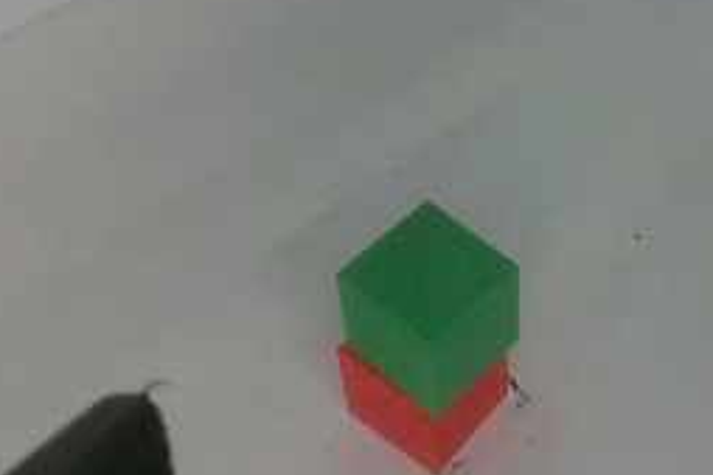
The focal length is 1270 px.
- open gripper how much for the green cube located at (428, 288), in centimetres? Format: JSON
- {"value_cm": 6.6}
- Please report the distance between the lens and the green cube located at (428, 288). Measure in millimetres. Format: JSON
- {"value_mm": 469}
